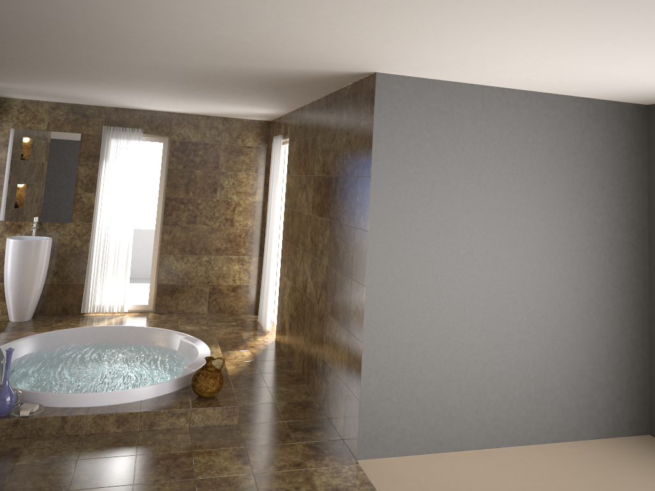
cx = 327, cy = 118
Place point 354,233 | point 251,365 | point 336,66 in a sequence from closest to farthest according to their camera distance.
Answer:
point 336,66, point 354,233, point 251,365

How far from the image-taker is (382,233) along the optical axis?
3.68 m

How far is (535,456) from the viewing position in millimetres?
3697

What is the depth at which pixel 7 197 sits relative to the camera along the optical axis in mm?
6440

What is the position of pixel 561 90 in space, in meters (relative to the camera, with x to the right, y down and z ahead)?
(1.71, -0.20, 4.04)

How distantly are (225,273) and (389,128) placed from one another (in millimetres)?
4192

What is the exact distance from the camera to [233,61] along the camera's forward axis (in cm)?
372

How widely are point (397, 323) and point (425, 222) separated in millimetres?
688

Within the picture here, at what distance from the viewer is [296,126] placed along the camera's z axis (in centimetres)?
594

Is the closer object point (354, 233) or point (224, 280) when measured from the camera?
point (354, 233)

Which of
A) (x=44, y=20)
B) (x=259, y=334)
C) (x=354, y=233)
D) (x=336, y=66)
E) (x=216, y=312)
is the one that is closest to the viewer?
(x=44, y=20)

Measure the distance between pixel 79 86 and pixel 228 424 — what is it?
329 cm

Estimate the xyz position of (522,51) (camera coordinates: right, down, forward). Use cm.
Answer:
(106, -36, 299)

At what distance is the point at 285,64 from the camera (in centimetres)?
370

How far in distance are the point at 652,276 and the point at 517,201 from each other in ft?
4.25

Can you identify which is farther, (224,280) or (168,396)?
(224,280)

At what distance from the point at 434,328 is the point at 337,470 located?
1047 mm

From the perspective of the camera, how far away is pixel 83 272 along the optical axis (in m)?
6.60

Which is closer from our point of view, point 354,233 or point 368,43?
point 368,43

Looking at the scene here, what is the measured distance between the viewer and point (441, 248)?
3797 millimetres

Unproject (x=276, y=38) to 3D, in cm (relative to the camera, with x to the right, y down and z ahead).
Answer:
(-28, -44, 304)

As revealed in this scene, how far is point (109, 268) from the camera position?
21.8ft

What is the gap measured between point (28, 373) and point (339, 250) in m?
2.66
